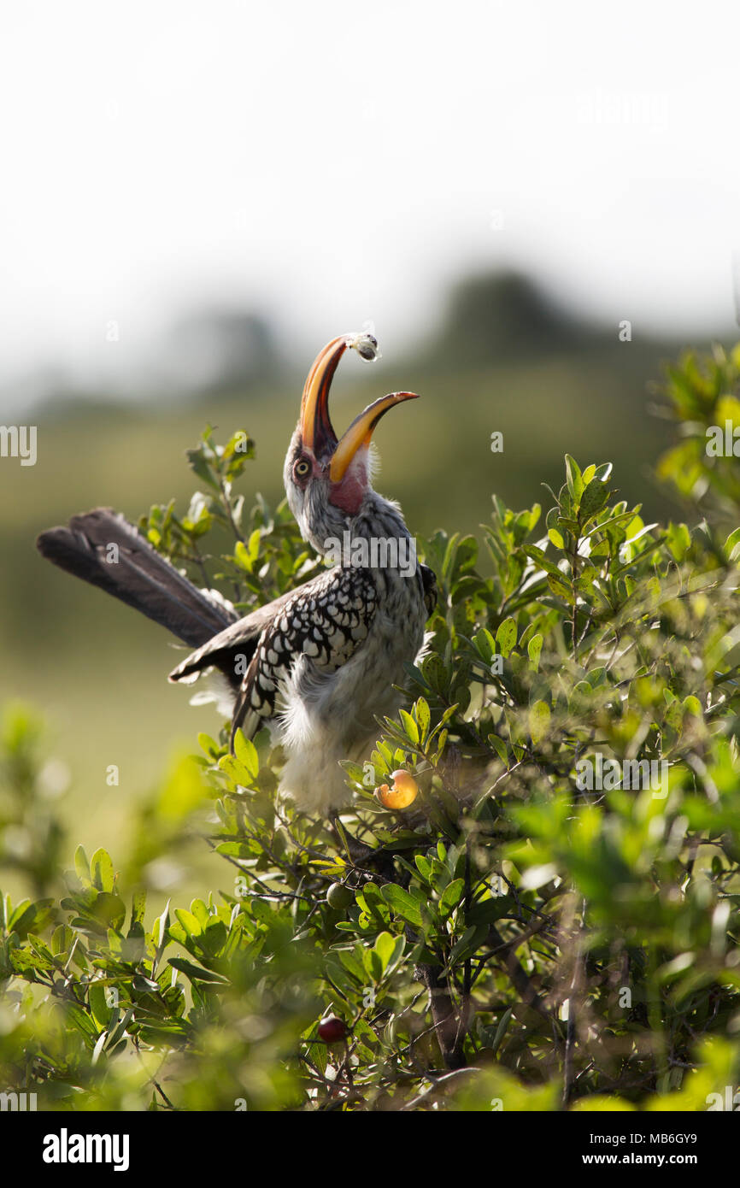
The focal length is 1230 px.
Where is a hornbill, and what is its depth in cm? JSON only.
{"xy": [304, 626], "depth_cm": 82.6}
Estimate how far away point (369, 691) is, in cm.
83.8
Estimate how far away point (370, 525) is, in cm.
86.4
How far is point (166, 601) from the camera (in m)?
0.984
